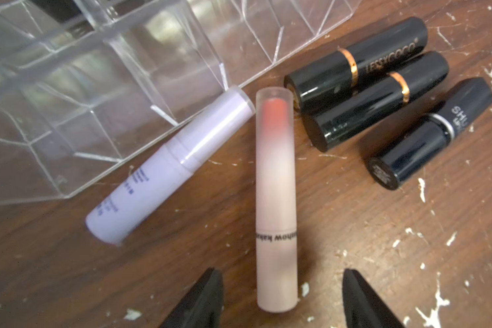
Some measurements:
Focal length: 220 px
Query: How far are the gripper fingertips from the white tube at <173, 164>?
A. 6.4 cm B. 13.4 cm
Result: A.
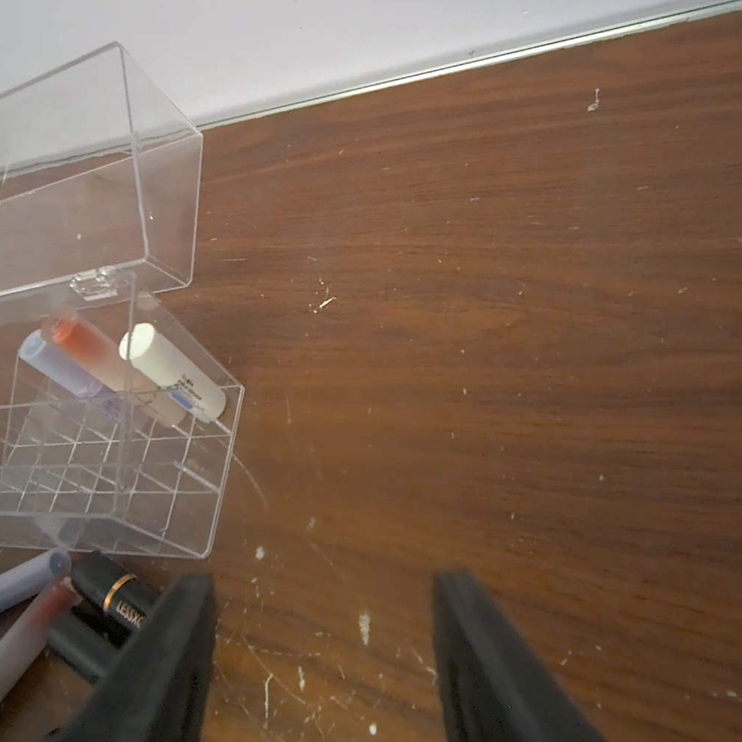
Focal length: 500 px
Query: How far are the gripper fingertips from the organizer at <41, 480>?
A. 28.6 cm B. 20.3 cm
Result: A.
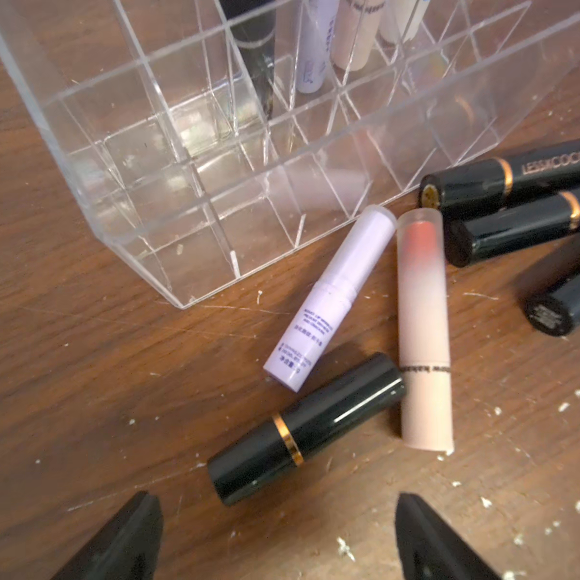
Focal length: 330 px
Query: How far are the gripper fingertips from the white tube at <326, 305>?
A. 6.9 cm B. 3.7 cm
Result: A.
